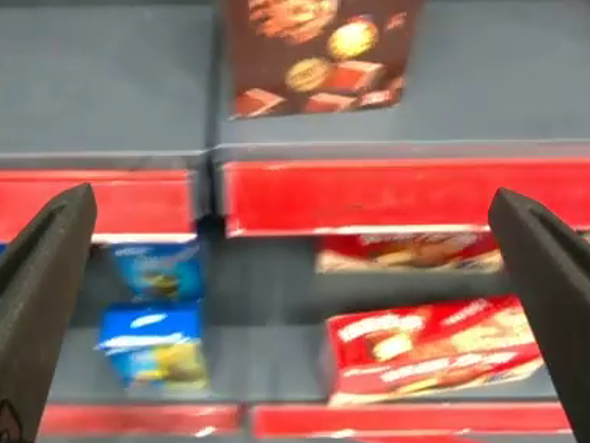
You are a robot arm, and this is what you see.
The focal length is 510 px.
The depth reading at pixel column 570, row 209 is 0.278 metres.
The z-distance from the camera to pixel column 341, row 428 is 0.584 metres.
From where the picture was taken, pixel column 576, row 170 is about 0.266 metres away.
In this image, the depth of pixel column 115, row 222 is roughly 0.245 metres.
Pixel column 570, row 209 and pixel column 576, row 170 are 0.023 metres apart.
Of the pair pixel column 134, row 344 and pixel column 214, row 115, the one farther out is pixel column 134, row 344.
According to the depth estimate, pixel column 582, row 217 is 0.280 metres from the camera.
